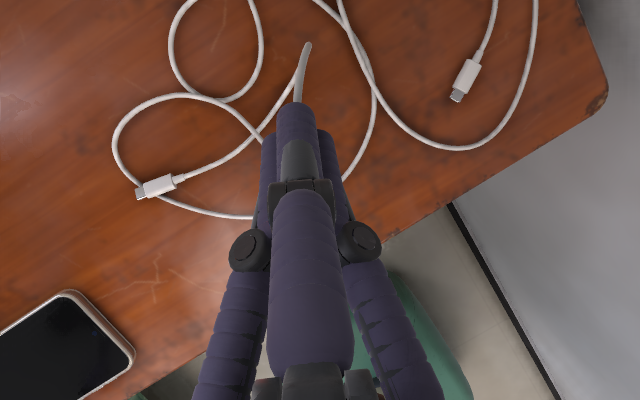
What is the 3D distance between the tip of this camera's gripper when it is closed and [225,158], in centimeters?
12.0

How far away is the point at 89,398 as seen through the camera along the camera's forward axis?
28.3cm

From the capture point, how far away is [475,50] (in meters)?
0.234

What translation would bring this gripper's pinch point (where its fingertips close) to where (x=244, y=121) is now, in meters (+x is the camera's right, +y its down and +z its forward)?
(-0.038, -0.030, 0.090)

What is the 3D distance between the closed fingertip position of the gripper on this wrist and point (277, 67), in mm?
119

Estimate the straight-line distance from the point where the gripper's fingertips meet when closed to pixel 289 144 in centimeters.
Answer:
2.1

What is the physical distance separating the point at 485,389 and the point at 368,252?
140.2cm

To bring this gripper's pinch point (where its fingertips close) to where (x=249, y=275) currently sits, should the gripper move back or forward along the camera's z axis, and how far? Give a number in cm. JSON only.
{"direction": "back", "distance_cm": 3.1}

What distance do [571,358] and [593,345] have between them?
0.216 metres

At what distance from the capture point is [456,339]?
3.855 feet

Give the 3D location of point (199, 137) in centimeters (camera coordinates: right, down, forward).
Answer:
(-7.8, -4.1, 23.7)

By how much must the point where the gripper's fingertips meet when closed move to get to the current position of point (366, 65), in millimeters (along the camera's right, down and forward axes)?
(37, -67, 97)

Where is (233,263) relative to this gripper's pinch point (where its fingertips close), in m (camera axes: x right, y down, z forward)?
(-0.017, 0.035, -0.028)

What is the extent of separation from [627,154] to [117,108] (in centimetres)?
39.7

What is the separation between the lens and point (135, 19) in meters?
0.217

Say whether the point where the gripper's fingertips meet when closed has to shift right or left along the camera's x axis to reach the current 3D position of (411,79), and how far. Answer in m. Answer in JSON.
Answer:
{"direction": "right", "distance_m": 0.067}

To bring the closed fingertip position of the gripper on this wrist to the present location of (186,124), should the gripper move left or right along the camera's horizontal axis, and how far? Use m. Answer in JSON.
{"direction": "left", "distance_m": 0.078}

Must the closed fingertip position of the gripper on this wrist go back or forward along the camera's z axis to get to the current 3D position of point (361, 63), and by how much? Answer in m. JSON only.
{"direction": "forward", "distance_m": 0.094}

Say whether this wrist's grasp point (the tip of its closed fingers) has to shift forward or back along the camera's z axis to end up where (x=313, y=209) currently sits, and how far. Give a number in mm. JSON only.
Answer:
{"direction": "back", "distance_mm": 53}

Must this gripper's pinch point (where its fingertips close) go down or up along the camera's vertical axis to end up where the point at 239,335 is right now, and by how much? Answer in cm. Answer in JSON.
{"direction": "down", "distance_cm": 5.1}
